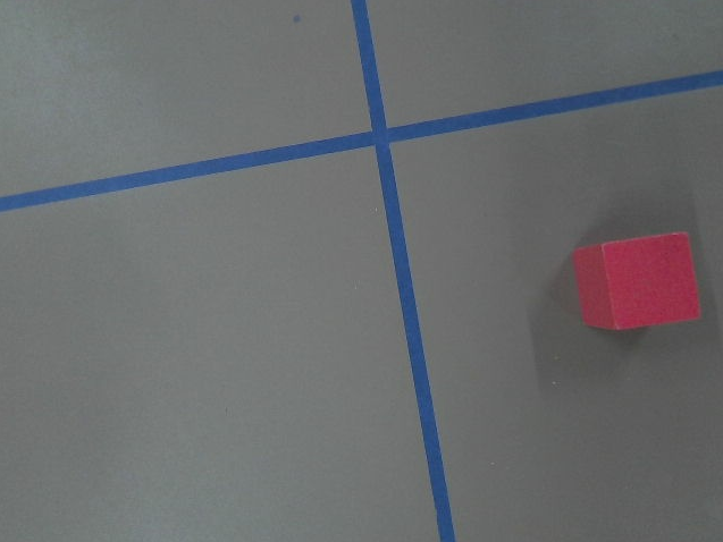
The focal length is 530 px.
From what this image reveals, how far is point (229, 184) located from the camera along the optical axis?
36.8cm

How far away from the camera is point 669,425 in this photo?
34.9 centimetres

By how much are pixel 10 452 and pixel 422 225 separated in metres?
0.333

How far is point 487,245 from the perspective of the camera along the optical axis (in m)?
0.358

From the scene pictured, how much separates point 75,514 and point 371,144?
0.332 meters

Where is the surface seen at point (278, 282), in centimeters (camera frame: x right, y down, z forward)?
(-5.7, 0.8, 36.5)

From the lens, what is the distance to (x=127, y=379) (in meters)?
0.369

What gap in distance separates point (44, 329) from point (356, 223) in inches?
9.20

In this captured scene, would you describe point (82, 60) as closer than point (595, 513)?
No

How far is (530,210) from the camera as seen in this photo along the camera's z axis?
35.7cm

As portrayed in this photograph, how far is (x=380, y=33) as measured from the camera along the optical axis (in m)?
0.365

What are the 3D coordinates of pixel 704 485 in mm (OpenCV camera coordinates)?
(227, 143, 347)

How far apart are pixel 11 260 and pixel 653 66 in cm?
46.5

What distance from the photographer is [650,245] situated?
0.996 ft

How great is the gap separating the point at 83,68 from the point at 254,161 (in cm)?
14.2

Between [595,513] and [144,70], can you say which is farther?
[144,70]

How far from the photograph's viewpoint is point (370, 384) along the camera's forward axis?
0.360 metres

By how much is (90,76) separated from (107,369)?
0.208 meters

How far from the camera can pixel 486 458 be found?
0.355 meters

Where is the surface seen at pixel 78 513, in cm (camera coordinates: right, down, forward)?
(-19.9, 17.1, 36.8)
